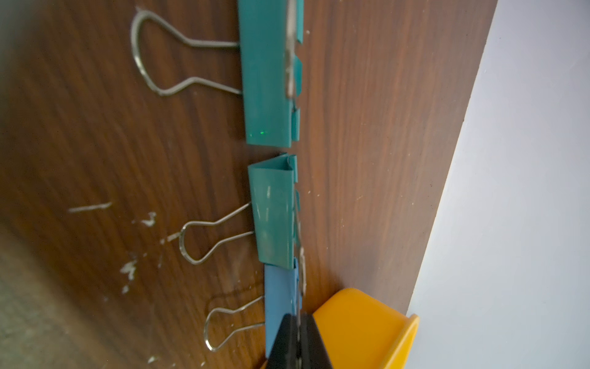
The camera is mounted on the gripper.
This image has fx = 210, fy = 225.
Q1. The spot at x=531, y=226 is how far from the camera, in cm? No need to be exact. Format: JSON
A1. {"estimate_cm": 35}

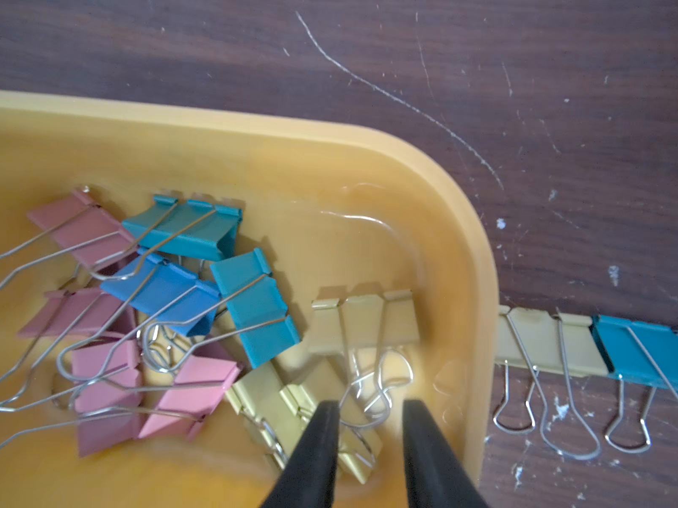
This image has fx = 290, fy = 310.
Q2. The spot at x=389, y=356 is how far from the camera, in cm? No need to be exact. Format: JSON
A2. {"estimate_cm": 15}

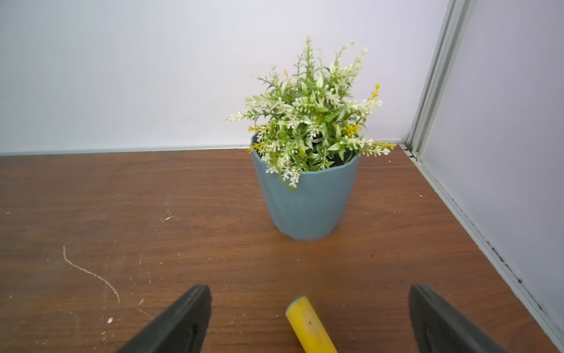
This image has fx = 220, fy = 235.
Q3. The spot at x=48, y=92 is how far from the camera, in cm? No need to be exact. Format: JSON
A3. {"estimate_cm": 47}

